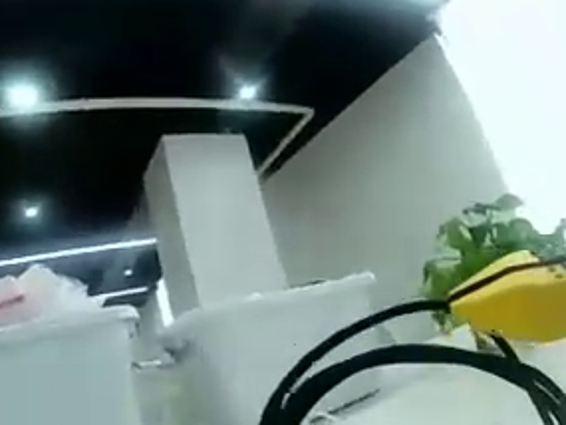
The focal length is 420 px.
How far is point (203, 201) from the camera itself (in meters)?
3.19

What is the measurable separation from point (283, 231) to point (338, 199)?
39.73 inches

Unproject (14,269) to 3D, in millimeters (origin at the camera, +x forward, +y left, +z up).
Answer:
(4406, 3324, -600)

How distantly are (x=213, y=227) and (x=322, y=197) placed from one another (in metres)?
1.30

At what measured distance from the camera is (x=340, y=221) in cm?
383.1

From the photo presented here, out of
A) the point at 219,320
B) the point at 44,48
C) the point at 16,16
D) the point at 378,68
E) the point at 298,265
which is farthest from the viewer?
the point at 298,265

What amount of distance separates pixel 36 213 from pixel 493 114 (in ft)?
14.06

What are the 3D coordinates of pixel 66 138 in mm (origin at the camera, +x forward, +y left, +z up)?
(3162, 1797, 680)

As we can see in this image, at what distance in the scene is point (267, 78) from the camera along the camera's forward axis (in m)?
3.22

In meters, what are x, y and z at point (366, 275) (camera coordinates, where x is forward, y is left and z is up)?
(0.820, -0.167, -0.122)

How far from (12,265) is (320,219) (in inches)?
146.66

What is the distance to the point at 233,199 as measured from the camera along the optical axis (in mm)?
3320

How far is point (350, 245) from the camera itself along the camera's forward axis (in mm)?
3717

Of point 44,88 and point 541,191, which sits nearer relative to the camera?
point 541,191

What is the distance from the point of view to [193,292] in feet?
9.59

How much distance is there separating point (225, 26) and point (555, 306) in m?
2.84

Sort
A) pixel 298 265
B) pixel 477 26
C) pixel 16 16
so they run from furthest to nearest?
1. pixel 298 265
2. pixel 477 26
3. pixel 16 16

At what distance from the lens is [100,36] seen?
7.718 feet

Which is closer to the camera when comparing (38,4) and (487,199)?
(38,4)

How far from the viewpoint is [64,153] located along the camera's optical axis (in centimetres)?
331.3

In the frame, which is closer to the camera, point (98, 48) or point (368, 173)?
point (98, 48)

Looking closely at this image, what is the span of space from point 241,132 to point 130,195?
4.704ft

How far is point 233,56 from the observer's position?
290.6 centimetres
